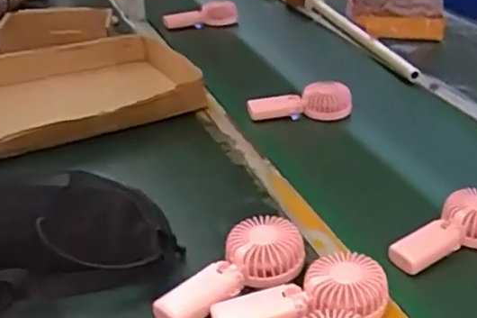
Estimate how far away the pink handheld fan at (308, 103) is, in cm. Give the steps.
Edges: (246, 102), (352, 102)
True span ≈ 18.7 cm
Apparent span = 352 - 246 = 106 px
Focal length ≈ 610 px
Depth = focal length * true span / apparent span = 610 * 18.7 / 106 = 107.6 cm
